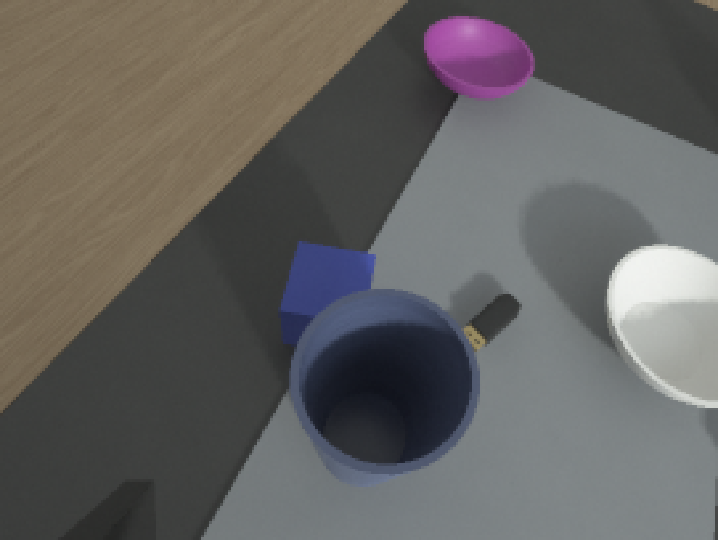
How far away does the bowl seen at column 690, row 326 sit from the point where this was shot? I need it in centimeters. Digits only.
30.6
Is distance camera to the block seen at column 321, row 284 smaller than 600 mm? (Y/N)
Y.
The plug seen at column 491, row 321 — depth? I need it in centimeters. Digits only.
29.2
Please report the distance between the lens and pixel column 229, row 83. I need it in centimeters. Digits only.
126.9
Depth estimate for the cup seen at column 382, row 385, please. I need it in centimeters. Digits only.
26.4
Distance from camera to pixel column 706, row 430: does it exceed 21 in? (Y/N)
N.
